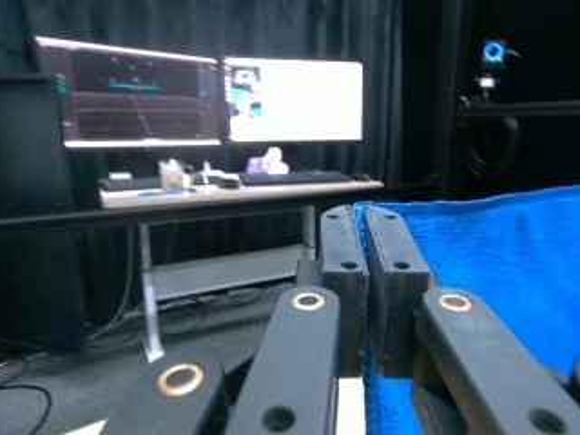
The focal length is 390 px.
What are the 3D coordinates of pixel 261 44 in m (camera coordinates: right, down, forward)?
(-0.138, -0.872, 1.996)

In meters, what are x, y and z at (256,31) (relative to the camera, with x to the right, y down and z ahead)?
(-0.164, -0.926, 1.973)

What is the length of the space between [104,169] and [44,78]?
552 millimetres

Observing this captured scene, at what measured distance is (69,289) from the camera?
55.84 inches

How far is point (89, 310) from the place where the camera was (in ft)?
6.124

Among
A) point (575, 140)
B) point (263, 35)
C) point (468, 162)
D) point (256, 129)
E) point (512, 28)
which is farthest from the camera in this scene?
point (263, 35)

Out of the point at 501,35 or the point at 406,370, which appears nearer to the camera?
the point at 406,370

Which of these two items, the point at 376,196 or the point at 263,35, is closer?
the point at 376,196

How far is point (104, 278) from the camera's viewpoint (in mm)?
1865

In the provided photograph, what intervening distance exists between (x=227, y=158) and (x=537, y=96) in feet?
3.979

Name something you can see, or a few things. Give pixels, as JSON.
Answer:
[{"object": "desk", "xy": [234, 191]}]

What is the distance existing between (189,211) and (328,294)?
1.063m

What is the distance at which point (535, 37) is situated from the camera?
4.111 feet

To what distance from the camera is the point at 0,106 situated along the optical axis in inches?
53.82

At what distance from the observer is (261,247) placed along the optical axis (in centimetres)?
222.0

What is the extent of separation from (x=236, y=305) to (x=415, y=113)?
130.9 cm

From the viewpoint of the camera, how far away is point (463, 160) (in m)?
1.505

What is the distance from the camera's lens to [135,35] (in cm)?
177.7
